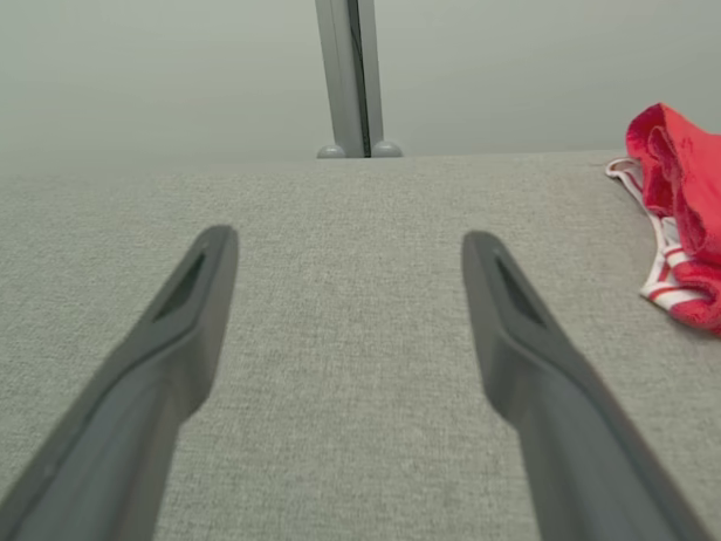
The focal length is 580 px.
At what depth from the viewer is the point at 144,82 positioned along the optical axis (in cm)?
71.0

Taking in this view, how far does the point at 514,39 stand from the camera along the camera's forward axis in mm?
623

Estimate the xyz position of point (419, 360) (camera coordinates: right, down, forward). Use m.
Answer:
(0.024, 0.037, 0.244)

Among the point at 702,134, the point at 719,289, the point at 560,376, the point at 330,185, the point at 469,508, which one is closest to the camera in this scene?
the point at 560,376

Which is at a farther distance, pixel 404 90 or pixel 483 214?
pixel 404 90

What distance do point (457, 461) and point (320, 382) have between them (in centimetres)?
6.4

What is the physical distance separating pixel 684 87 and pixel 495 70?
0.211 meters

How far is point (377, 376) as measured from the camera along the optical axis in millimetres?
238

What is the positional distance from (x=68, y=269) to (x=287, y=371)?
16.4cm

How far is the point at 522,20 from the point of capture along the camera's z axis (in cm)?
60.8

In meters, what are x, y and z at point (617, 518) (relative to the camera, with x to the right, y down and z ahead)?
(0.028, 0.027, 0.064)

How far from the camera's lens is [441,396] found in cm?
22.8

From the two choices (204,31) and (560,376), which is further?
(204,31)

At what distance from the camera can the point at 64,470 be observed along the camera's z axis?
0.064m

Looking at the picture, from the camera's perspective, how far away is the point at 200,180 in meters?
0.418

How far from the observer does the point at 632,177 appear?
1.163 feet

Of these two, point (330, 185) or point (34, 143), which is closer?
point (330, 185)

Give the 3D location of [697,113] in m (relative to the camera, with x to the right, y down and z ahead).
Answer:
(0.387, -0.181, 0.640)

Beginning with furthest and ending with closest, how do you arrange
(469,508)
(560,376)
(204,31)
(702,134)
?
(204,31) > (702,134) > (469,508) > (560,376)

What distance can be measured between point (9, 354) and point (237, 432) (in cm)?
12.9

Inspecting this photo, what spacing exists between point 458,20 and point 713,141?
0.376 m

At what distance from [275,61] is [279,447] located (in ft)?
1.838

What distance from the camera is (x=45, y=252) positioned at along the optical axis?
34.4 cm
